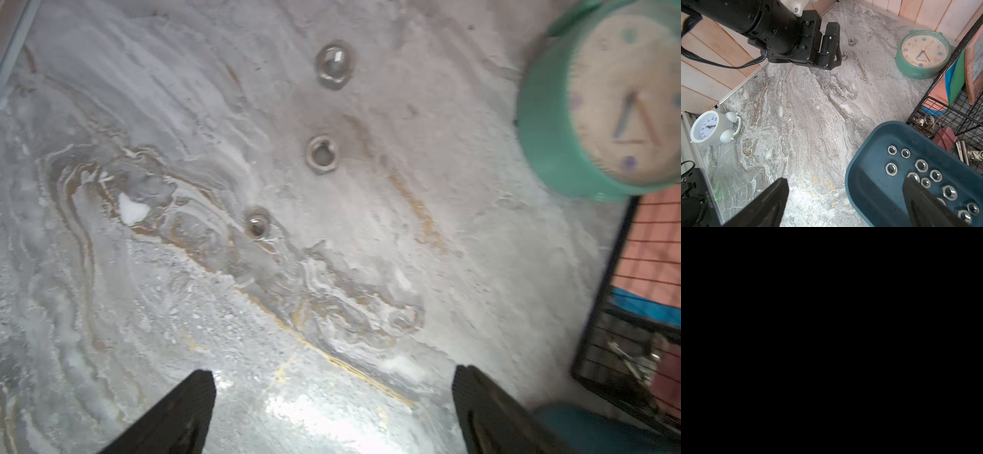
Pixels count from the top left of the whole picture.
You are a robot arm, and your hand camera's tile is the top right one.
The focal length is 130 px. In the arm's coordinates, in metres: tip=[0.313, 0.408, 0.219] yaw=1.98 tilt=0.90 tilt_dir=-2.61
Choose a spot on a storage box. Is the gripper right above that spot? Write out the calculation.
Storage box: at (868, 206)
Spot straight below the gripper: (862, 177)
Gap right in the picture ≈ 0.011 m
Gap up in the picture ≈ -0.046 m
Picture right, in the arm's axes = (cos(yaw), sin(yaw)) = (cos(1.98), sin(1.98)) = (-0.398, 0.917)
Picture up, in the arm's axes = (-sin(yaw), cos(yaw)) = (-0.917, -0.398)
Move = gap right * picture right + gap up * picture up = 0.011 * (-0.398, 0.917) + (-0.046) * (-0.917, -0.398) = (0.038, 0.028) m
Target = tip + move = (0.313, 0.408) + (0.038, 0.028) = (0.351, 0.436) m
Distance to move = sqrt(0.038^2 + 0.028^2) = 0.047 m
Lined up (within 0.02 m)? 0.047 >= 0.02, so no
